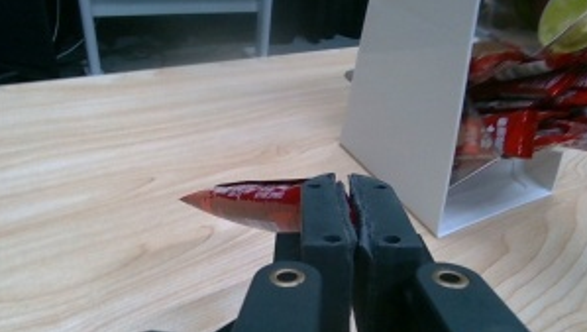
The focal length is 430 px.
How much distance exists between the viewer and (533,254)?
29.2cm

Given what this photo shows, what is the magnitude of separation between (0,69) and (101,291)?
147.5cm

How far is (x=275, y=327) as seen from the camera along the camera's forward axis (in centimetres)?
5.9

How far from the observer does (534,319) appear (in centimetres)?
24.7

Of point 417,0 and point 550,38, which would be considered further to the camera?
point 417,0

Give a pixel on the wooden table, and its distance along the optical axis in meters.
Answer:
(32, 195), 0.277 meters

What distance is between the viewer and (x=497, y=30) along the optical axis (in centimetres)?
23.3

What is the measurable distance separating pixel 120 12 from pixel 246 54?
24.73 inches

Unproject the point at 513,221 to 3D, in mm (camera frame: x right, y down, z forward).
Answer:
(168, 42, 320)

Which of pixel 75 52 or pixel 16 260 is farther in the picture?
pixel 75 52

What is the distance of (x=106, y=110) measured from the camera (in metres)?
0.370

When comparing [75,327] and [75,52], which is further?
[75,52]

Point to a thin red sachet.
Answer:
(242,197)

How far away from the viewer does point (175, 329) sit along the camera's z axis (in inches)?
8.40

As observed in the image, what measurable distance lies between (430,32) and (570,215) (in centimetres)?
19.9

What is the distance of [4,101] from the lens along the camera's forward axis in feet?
1.185

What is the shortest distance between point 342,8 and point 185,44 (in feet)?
2.604

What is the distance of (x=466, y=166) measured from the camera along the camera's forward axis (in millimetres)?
272

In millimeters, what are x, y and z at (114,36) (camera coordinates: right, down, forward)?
(-836, -605, 2036)
